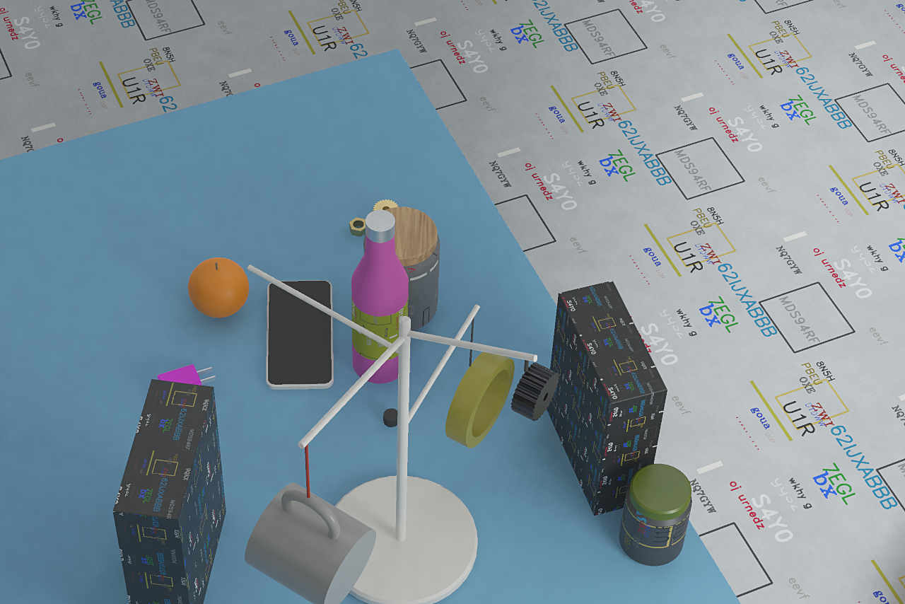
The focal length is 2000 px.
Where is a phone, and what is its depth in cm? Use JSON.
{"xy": [299, 337], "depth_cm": 220.9}
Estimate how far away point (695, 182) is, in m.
3.599
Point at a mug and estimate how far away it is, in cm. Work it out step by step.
Location: (310, 546)
Endpoints: (286, 586), (334, 506)
Span in the image = sqrt((334 - 286)^2 + (586 - 506)^2) = 93 px
Real span: about 8.3 cm
Distance from the camera = focal length * real span / span in the image = 2000 * 8.3 / 93 = 178.5 cm
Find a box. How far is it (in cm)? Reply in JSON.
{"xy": [172, 496], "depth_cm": 182.2}
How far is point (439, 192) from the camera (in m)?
2.369
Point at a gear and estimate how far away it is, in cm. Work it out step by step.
Location: (534, 391)
Endpoints: (522, 415), (546, 368)
Span in the image = sqrt((546 - 522)^2 + (415 - 368)^2) = 53 px
Real span: about 4.6 cm
Distance from the camera = focal length * real span / span in the image = 2000 * 4.6 / 53 = 173.6 cm
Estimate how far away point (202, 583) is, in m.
1.977
